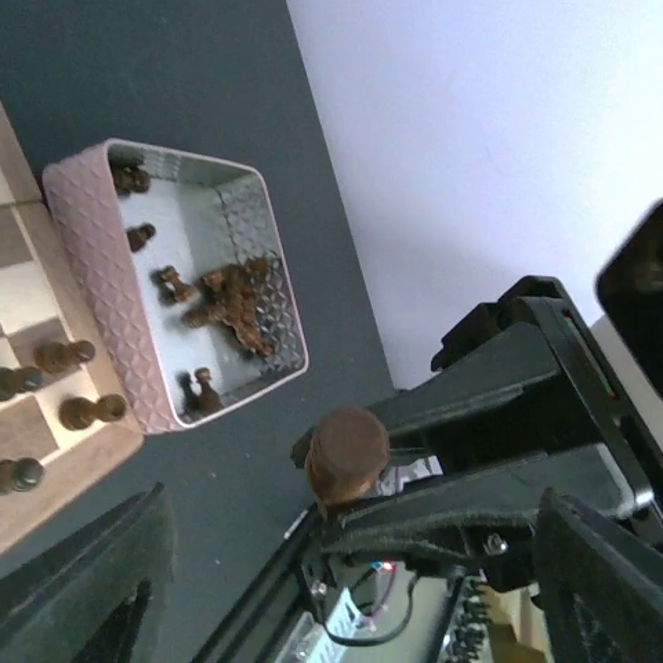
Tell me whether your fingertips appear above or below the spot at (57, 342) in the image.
Below

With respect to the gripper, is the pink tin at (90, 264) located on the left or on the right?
Left

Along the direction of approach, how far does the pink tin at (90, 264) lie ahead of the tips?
8.7 in

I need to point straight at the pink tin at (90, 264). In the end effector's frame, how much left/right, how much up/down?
Left: 6.0 in; down: 1.0 in

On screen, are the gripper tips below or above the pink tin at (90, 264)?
Below

